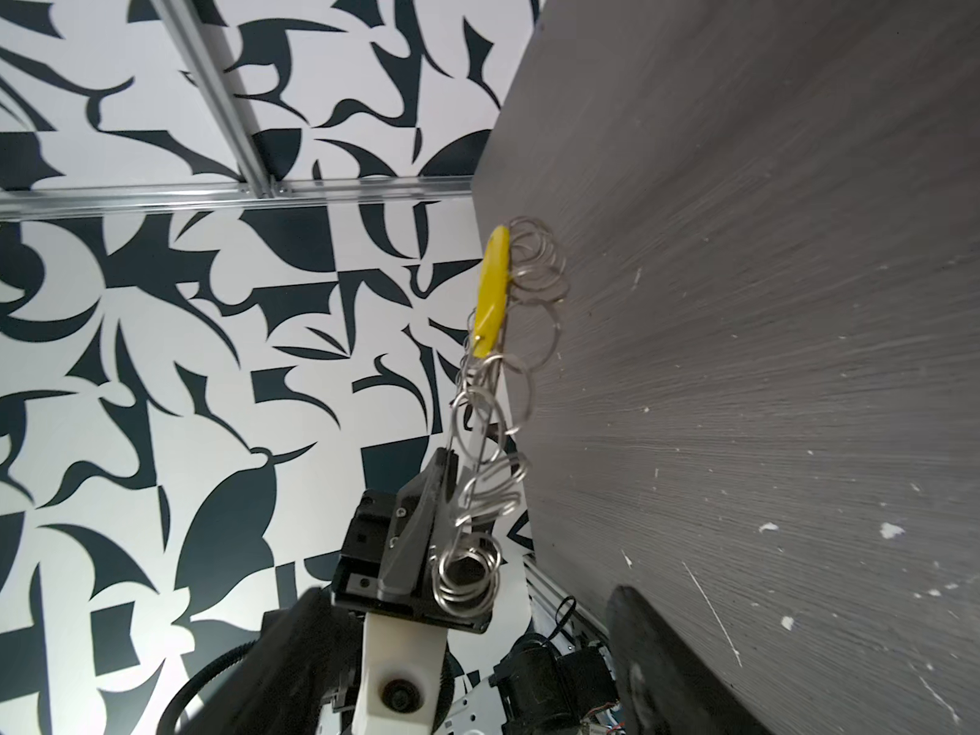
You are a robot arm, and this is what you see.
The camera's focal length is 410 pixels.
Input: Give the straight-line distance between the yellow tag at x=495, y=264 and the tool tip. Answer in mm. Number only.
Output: 106
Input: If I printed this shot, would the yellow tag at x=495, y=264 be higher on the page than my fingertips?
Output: yes
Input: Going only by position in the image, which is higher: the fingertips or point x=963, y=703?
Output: the fingertips
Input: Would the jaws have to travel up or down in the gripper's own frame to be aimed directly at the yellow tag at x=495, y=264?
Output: up
